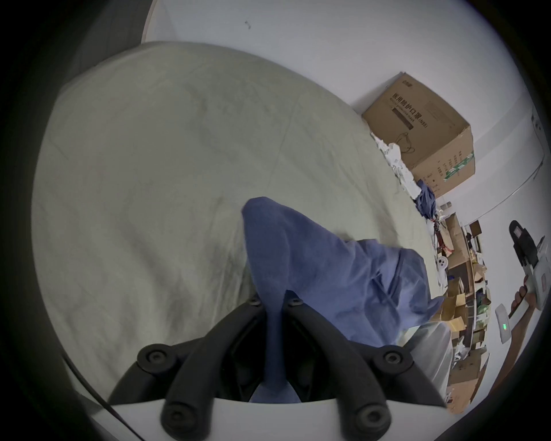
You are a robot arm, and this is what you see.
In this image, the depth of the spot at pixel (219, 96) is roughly 9.0 in.
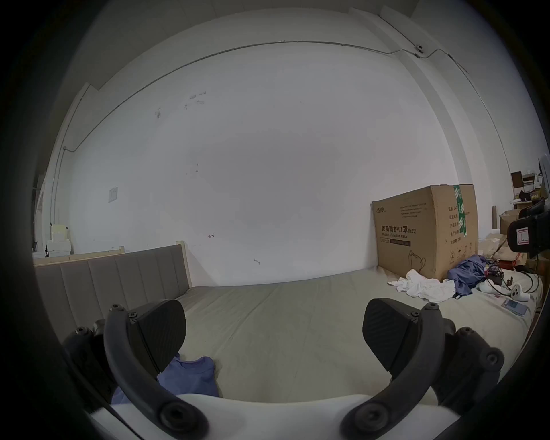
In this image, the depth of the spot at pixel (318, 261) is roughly 44.7 in.
